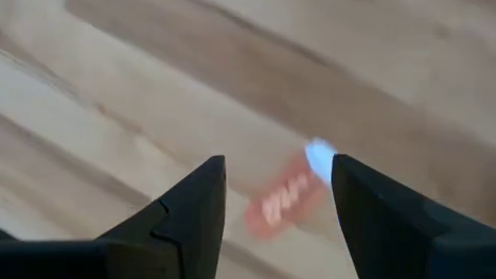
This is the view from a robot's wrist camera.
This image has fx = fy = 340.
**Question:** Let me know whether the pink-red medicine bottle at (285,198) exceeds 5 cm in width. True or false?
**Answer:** False.

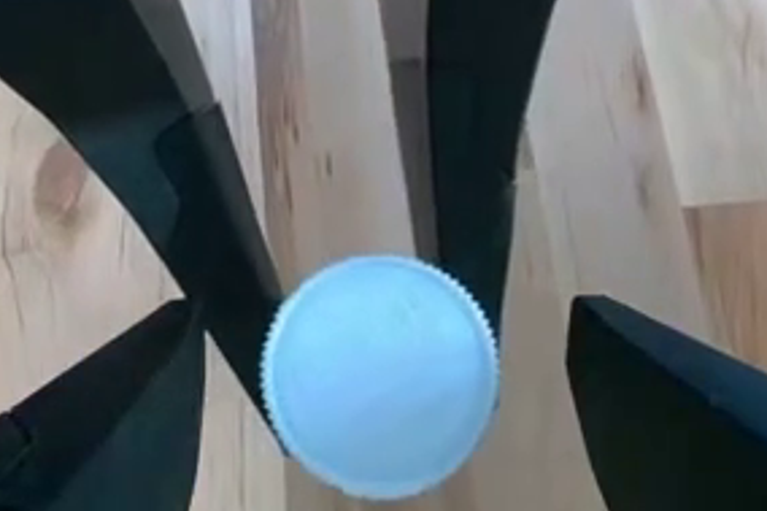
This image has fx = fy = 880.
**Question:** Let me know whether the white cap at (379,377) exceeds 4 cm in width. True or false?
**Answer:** False.

